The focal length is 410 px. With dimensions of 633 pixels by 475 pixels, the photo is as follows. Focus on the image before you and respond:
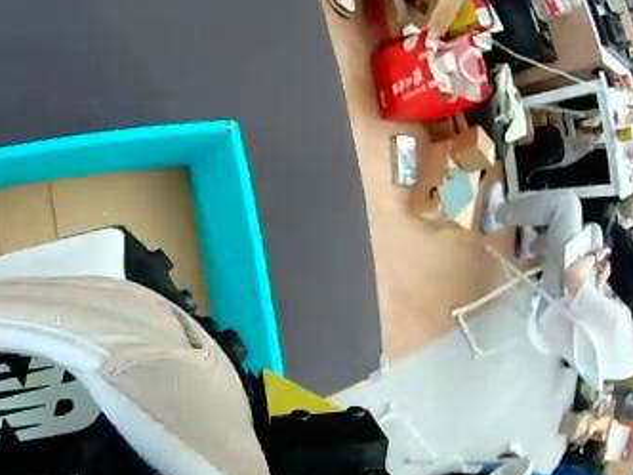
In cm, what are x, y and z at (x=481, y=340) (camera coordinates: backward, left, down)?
(-204.0, -92.1, 55.8)

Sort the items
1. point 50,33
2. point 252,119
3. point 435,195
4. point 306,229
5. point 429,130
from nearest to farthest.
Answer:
1. point 50,33
2. point 252,119
3. point 306,229
4. point 435,195
5. point 429,130

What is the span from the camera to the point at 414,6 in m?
1.41

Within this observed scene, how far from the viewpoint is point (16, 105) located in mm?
306

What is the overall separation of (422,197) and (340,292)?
1.21m

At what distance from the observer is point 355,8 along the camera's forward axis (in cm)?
152.2

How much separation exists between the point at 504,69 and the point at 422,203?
0.72 metres

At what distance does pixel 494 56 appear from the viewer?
1783 mm

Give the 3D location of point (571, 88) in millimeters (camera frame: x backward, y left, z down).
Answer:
(-1643, -1326, -701)

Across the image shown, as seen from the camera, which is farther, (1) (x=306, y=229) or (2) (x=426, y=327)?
(2) (x=426, y=327)

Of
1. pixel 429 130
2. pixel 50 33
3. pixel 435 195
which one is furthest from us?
pixel 429 130

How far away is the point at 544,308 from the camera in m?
1.58

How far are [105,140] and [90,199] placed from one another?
0.14 meters

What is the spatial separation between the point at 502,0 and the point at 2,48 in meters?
2.19

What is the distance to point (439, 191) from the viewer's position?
1573 millimetres

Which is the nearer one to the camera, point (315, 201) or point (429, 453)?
point (315, 201)

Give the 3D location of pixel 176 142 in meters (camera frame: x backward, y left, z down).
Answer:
(-0.291, 0.107, -0.074)

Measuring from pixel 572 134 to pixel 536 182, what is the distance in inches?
17.46

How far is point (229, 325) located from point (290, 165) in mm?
209

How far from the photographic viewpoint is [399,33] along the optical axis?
1.45 meters

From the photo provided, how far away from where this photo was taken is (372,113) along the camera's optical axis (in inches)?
61.03

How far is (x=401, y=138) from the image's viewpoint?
1608mm

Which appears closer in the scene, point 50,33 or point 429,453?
point 50,33
